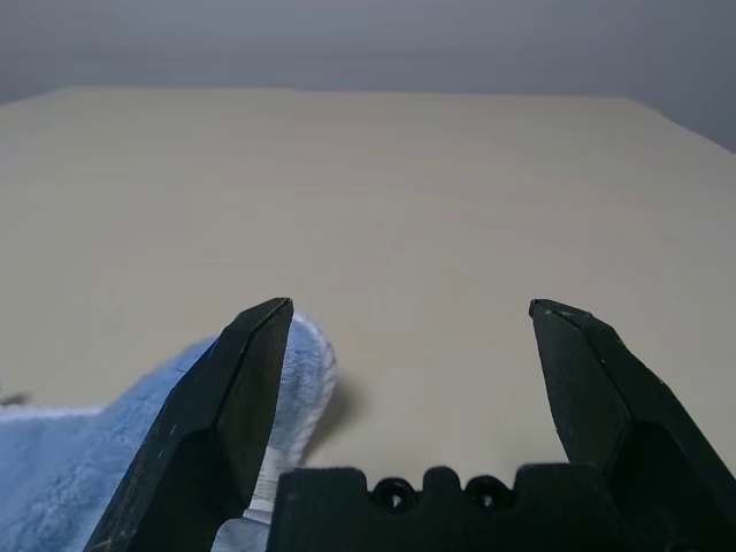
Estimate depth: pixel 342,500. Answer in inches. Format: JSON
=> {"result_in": 2.4}
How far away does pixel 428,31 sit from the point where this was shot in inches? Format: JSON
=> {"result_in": 28.3}
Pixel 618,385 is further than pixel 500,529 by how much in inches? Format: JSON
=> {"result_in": 1.0}
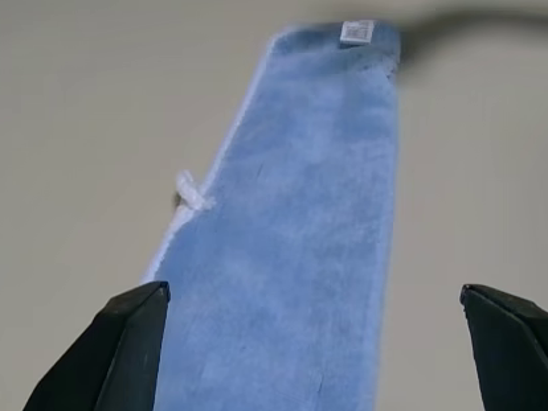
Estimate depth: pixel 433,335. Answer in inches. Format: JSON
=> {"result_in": 9.0}
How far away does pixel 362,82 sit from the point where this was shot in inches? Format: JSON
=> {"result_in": 15.4}
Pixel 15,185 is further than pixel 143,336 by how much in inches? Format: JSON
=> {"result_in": 9.4}
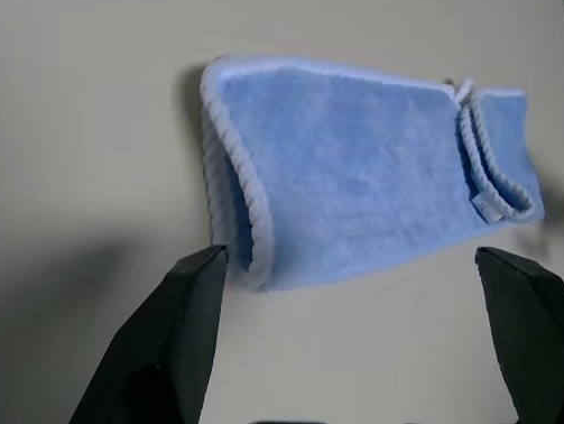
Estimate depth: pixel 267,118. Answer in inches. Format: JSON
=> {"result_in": 7.9}
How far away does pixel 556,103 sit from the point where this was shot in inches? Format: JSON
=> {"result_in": 23.0}
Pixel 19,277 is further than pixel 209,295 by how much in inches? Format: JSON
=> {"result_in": 1.5}
